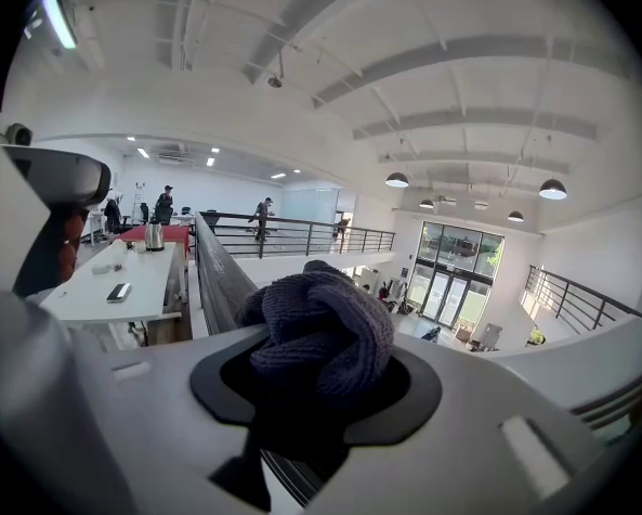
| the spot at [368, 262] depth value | 5.4 meters |
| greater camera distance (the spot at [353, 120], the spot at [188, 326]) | the spot at [353, 120] |
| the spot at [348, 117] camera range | 2.9 meters |
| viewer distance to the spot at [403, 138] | 3.1 meters |
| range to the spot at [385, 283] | 7.1 meters |
